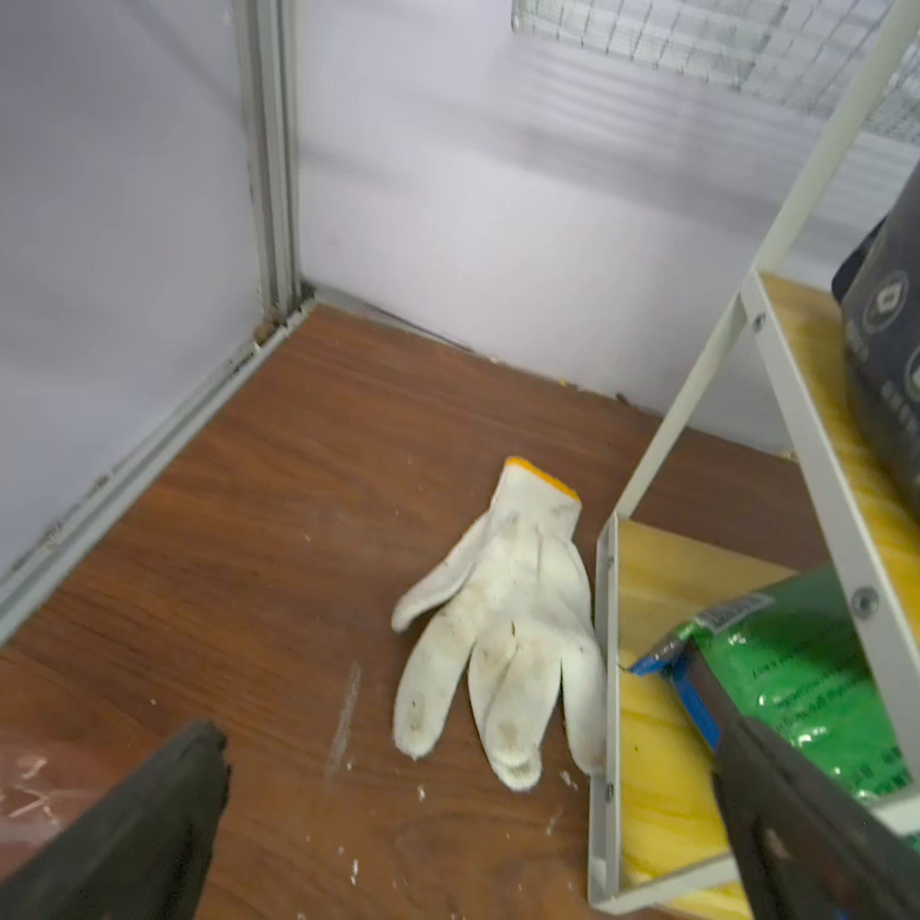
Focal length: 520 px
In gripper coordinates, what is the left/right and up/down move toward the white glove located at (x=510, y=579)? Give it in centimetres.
The sideways and vertical offset from the gripper's axis to the white glove located at (x=510, y=579) is 3.0 centimetres to the right and 12.5 centimetres down.
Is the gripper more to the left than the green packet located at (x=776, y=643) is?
Yes
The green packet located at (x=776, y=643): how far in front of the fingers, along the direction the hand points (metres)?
Looks like 0.109 metres.
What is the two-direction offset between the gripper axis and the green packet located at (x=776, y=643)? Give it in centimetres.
Shift 14.1 centimetres to the right and 8.8 centimetres down.
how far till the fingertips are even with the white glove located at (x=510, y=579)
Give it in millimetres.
195 millimetres ahead.
